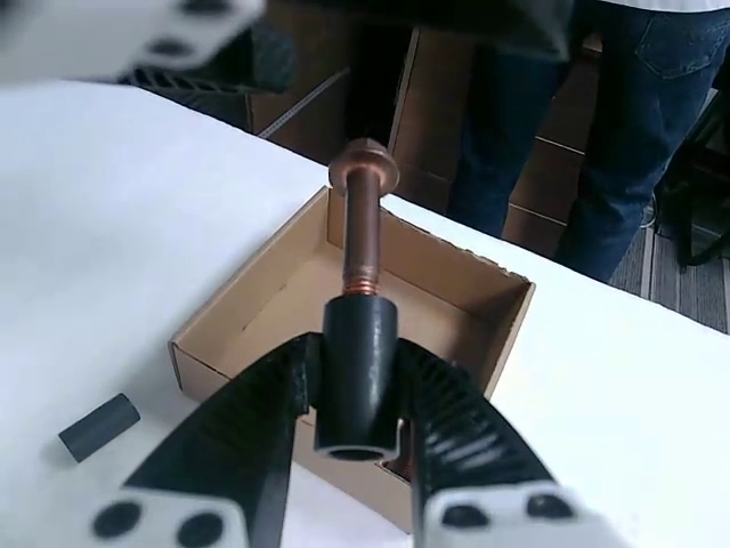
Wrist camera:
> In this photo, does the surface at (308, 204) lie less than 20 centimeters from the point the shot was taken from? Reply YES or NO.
NO
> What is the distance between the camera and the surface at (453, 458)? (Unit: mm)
89 millimeters
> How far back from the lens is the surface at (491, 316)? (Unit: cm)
35.5 centimeters
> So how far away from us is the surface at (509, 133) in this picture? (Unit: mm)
963 millimeters
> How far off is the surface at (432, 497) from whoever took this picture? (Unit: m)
0.080 meters
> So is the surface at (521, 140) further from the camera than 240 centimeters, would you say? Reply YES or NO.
NO
